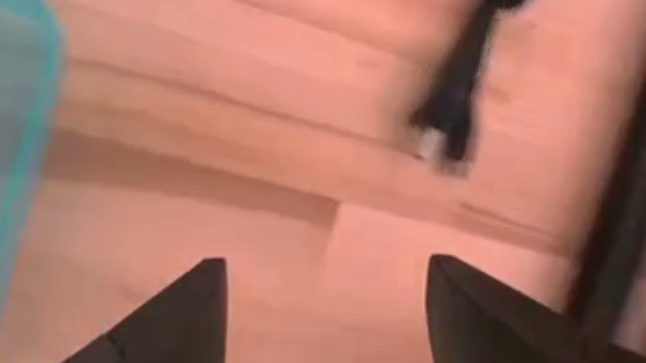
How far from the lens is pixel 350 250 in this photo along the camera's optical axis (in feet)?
0.85

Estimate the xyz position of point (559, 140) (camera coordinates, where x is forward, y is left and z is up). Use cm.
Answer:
(27.6, -10.4, 1.8)

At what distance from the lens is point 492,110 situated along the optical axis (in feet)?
0.87

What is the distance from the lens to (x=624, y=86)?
0.28 meters

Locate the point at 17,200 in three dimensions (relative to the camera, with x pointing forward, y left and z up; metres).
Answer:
(0.220, 0.116, -0.007)

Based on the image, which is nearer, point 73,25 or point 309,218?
point 73,25

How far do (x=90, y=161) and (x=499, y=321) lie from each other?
18.5 cm

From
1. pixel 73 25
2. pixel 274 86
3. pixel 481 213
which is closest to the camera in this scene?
pixel 73 25

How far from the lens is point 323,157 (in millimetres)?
249

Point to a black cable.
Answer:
[484, 26]

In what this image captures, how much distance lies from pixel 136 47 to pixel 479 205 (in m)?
0.16

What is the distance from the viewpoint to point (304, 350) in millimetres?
261

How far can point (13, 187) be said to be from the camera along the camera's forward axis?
0.22 metres

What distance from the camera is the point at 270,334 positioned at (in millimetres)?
256

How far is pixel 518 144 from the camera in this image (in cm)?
27.1

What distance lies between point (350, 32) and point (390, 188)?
0.07 metres

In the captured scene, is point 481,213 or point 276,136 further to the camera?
point 481,213
